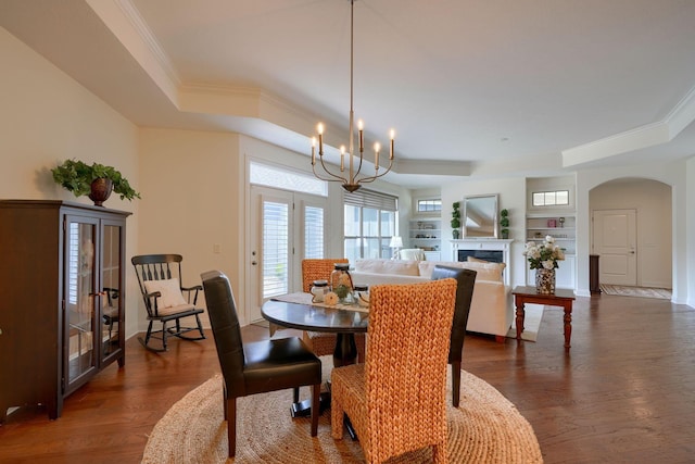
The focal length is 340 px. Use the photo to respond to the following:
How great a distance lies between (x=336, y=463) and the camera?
1838 mm

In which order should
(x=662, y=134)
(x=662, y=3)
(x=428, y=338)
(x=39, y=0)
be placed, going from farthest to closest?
(x=662, y=134) → (x=662, y=3) → (x=39, y=0) → (x=428, y=338)

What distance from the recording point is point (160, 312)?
3.59 metres

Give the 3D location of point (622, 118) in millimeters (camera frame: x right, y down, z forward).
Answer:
(3877, -1590, 4812)

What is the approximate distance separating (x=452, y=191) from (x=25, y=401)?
8.29 meters

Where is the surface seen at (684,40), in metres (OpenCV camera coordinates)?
(2.80, -1.59, 2.84)

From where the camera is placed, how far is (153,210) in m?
4.23

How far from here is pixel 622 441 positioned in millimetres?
2043

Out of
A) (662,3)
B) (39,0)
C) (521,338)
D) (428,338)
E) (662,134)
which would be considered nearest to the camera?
(428,338)

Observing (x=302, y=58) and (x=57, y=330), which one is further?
(x=302, y=58)

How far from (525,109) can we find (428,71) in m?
1.83

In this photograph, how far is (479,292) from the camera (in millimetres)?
3961

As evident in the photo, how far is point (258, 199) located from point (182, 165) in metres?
1.04

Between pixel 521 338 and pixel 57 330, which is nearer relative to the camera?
pixel 57 330

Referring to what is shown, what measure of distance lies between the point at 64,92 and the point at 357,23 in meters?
2.56

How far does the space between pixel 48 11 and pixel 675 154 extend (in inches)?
322

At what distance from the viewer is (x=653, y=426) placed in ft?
7.23

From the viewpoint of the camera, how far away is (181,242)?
4.31 m

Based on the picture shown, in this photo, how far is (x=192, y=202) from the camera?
4.33 m

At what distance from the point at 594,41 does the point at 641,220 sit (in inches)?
283

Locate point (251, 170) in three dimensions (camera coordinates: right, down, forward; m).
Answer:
(-1.33, -0.85, 4.71)

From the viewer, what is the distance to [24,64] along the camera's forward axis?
249 cm
